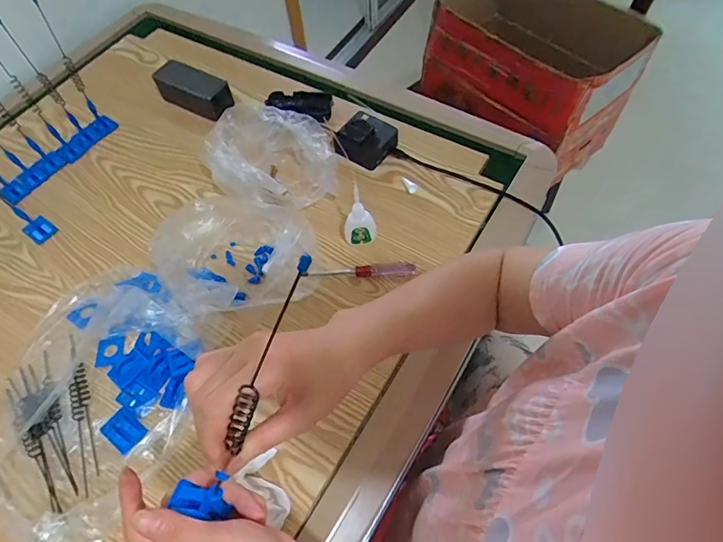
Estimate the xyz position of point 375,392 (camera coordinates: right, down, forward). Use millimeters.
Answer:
(17, 143, 545)

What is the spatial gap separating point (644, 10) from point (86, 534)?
4.705 feet

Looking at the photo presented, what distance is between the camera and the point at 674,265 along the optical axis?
0.929 ft

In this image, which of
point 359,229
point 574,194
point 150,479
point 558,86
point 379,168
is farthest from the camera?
point 574,194

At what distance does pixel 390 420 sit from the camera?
539 millimetres

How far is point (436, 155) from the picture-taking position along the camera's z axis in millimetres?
721

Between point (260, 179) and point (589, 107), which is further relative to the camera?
point (589, 107)

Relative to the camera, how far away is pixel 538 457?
1.070 ft

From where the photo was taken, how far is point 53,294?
62.9cm

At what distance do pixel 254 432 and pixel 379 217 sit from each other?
43.2 centimetres

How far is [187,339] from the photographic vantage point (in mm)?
570

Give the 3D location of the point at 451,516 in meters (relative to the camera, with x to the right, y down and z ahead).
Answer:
(0.078, 0.212, 0.400)

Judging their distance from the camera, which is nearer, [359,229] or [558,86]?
[359,229]

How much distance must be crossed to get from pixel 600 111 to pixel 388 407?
2.913 feet

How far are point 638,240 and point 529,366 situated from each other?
160 mm

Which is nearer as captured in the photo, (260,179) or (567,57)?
(260,179)

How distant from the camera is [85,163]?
756 mm

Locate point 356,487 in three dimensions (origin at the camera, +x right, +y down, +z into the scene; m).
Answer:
(-0.005, 0.239, 0.509)

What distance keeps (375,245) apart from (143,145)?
43.7cm

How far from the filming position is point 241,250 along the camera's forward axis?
646 mm

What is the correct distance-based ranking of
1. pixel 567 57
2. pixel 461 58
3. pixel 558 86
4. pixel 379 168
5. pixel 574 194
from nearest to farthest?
pixel 379 168 < pixel 558 86 < pixel 461 58 < pixel 567 57 < pixel 574 194

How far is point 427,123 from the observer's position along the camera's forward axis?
0.770 meters

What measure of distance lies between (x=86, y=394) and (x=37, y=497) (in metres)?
0.113
